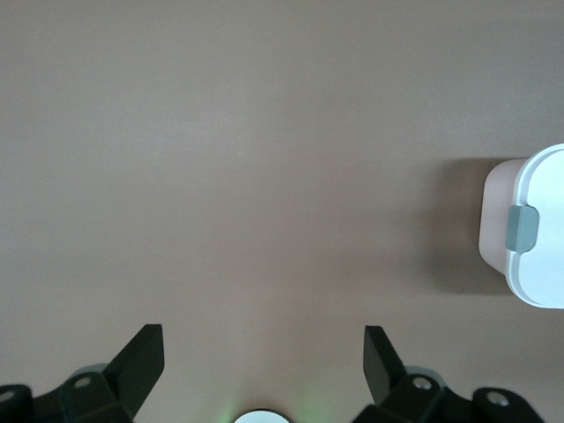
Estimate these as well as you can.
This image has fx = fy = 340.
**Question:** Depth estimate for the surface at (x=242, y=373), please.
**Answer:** 68.9 centimeters

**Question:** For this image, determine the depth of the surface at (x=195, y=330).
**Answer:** 67.9 centimeters

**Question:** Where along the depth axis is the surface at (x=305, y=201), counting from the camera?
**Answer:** 63.5 centimeters

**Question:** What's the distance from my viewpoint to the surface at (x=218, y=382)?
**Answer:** 69.4 centimeters

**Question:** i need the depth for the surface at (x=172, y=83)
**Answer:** 61.2 centimeters

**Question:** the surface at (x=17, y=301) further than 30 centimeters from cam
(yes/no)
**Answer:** yes

